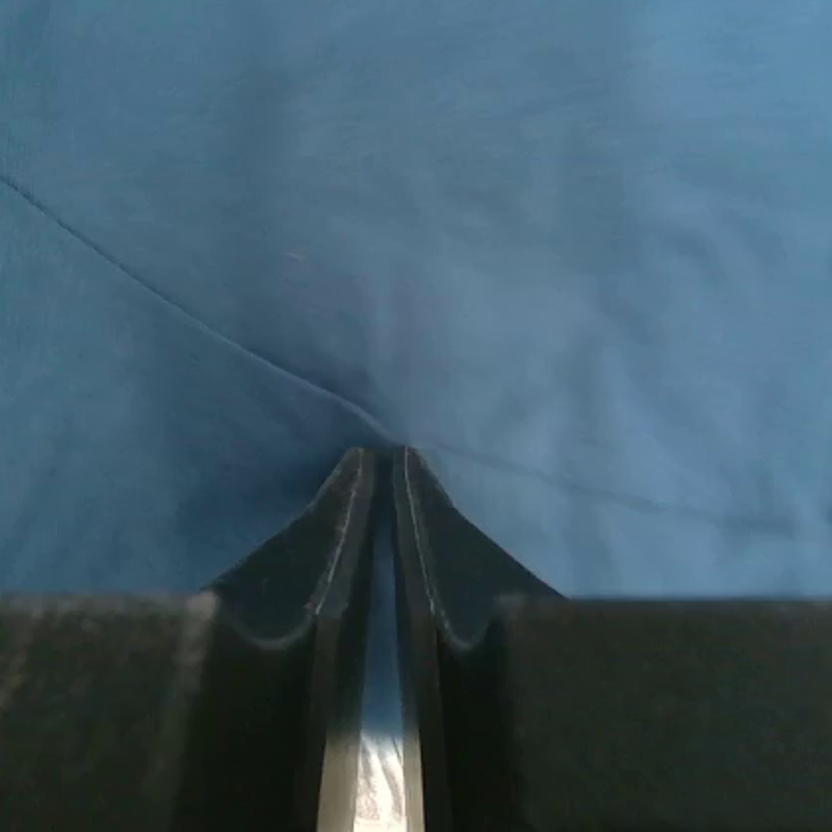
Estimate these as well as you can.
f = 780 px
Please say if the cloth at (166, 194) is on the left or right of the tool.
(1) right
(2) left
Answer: 2
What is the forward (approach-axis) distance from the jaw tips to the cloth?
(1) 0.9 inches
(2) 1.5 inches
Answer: 1
